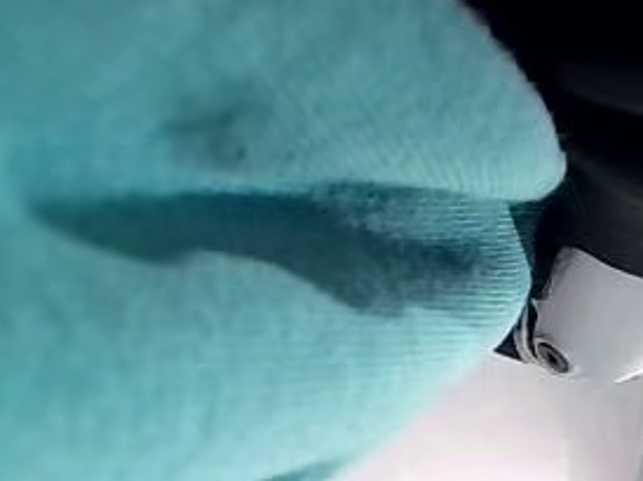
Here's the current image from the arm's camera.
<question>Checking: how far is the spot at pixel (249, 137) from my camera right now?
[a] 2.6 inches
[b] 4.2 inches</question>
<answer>[a]</answer>
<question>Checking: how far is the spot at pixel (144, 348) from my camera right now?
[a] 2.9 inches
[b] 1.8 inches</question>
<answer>[a]</answer>
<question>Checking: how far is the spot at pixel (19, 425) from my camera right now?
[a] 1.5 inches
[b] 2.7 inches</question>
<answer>[b]</answer>
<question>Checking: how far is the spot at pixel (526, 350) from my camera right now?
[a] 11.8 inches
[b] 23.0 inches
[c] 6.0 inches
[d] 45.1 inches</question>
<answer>[c]</answer>
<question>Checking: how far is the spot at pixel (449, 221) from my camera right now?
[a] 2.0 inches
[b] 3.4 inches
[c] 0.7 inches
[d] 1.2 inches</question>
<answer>[b]</answer>
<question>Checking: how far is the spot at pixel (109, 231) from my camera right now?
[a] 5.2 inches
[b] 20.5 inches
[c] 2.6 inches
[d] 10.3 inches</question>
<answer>[c]</answer>
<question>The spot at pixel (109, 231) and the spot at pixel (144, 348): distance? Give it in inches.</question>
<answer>0.6 inches</answer>
